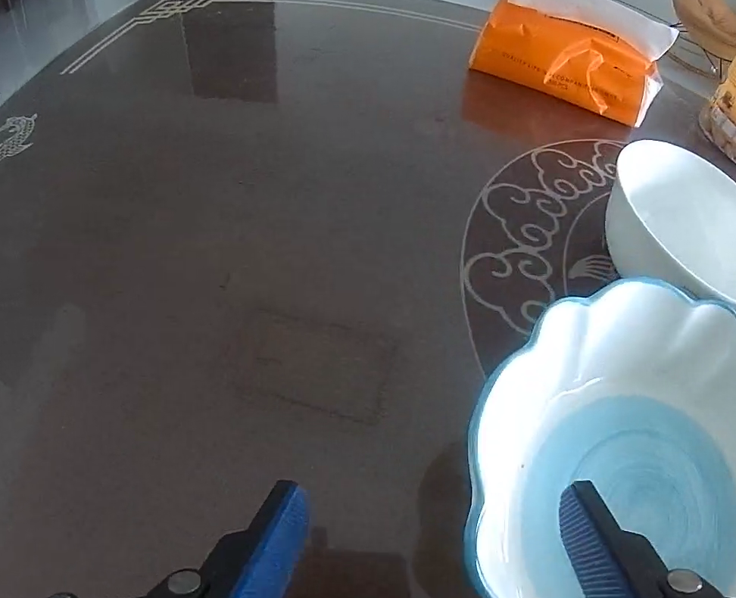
The straight-line distance between point (216, 360) and the table at pixel (198, 301) is 3.3 cm.
The table at pixel (198, 301) is at a depth of 20.5 cm.
The estimated depth of point (652, 73) from the camera is 28.8 cm.
When point (388, 428) and point (471, 157) are compared by camera distance, the farther is point (471, 157).
The range from the camera to point (191, 366) is 18.7 cm.
The estimated depth of point (216, 360) from the camera is 18.9 cm.
The camera sees point (97, 256) at a depth of 21.9 cm.
